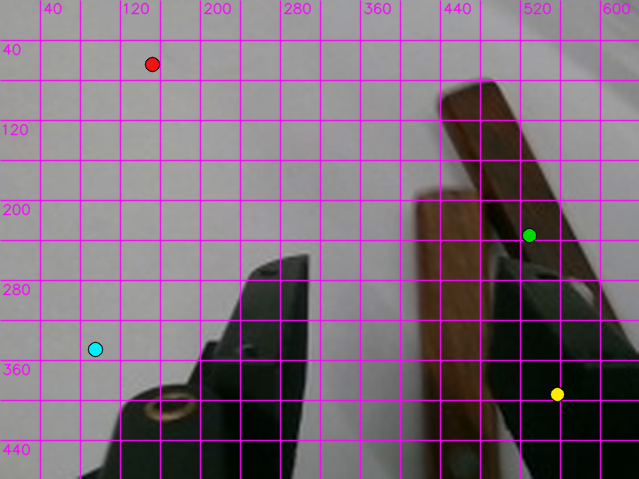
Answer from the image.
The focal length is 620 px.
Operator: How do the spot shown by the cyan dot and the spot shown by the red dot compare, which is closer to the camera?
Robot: the spot shown by the cyan dot
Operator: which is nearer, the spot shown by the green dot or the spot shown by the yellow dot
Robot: the spot shown by the yellow dot
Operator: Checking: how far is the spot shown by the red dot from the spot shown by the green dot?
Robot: 12 cm
